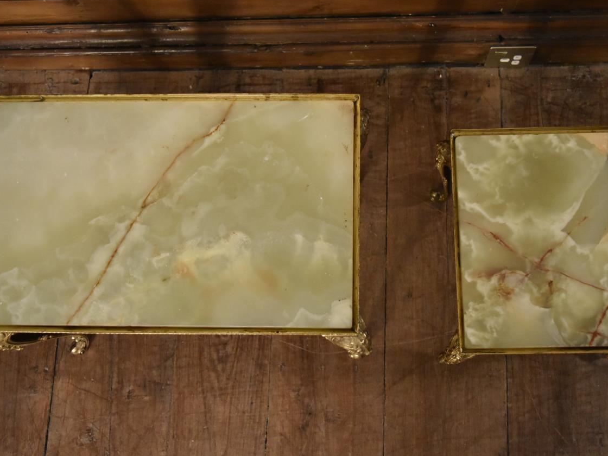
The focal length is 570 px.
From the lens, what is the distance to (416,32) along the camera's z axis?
1.75 meters

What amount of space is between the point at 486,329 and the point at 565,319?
0.60ft

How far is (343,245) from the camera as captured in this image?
1356mm

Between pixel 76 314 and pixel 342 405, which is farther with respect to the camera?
pixel 342 405

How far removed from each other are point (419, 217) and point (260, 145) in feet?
2.09

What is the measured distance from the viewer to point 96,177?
1.45 metres

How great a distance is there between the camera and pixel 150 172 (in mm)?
1441

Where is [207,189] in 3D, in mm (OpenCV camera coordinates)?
(-238, -97, 1419)

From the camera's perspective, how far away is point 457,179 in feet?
4.61

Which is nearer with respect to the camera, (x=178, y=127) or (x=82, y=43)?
(x=178, y=127)

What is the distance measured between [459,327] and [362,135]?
0.57 m

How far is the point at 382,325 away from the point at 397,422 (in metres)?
0.29

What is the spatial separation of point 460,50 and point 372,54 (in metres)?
0.28

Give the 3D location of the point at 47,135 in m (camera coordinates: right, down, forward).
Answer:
(-0.65, -0.24, 1.48)

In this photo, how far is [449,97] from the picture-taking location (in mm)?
1868

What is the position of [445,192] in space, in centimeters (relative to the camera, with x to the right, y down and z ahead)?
(45, -11, 176)

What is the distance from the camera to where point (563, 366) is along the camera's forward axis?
171 cm

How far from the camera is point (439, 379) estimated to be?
5.67 ft

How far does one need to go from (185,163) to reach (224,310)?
38cm

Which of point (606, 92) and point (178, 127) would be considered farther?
point (606, 92)

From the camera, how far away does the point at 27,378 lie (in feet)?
6.04
